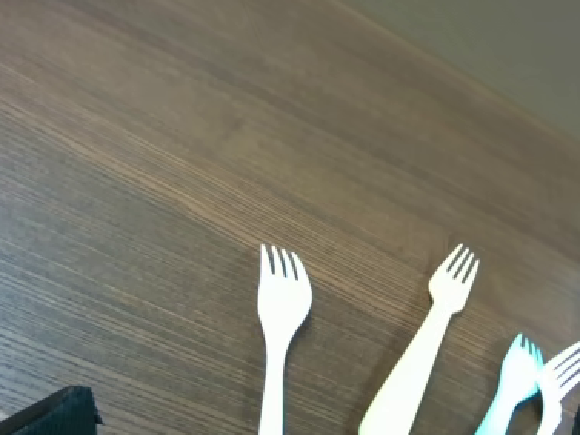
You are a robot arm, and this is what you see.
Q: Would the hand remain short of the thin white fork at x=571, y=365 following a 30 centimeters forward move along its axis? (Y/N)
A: N.
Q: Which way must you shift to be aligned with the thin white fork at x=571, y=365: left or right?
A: right
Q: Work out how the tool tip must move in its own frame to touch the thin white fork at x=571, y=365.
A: Right 14.3 centimeters; down 13.2 centimeters; forward 16.6 centimeters.
